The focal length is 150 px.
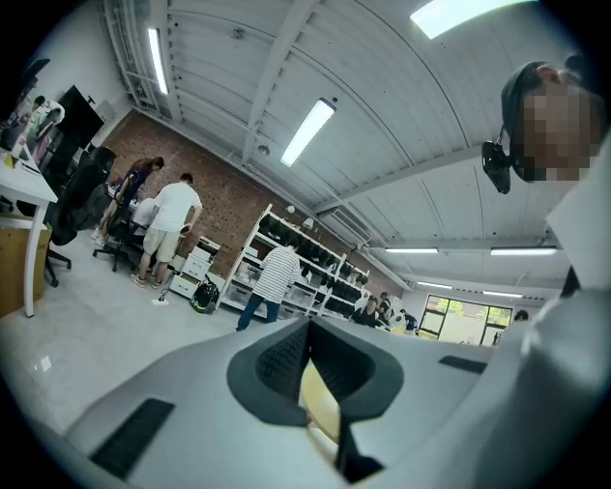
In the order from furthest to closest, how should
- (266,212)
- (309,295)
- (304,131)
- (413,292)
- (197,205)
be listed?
(413,292) > (309,295) > (266,212) > (197,205) > (304,131)

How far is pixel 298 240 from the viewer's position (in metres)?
2.675

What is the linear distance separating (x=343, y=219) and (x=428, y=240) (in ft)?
6.339

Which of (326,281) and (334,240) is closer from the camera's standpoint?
(326,281)

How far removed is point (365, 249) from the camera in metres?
3.941

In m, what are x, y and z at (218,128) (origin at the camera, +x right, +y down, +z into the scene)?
(-1.739, -2.323, 2.193)

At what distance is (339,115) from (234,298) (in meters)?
3.011

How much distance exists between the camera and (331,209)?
312.4cm

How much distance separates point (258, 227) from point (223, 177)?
1432 mm

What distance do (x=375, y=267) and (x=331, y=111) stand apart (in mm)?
4567

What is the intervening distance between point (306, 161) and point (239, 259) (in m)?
2.003

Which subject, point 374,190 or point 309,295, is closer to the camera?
point 374,190

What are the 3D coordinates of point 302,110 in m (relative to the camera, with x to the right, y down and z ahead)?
(-0.045, -1.691, 1.462)

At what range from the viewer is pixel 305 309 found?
2745 millimetres

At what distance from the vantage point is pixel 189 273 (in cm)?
192.7

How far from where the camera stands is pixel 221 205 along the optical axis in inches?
103.74

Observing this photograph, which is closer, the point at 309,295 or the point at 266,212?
the point at 266,212

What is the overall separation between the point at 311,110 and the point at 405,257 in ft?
13.846

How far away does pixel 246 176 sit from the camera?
2.840 metres

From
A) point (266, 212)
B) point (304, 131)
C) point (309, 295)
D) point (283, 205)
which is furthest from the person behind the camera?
point (283, 205)

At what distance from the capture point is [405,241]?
3.072m

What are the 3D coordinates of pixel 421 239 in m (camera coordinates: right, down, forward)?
(2.541, -0.120, 2.691)

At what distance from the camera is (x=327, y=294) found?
299.3 cm
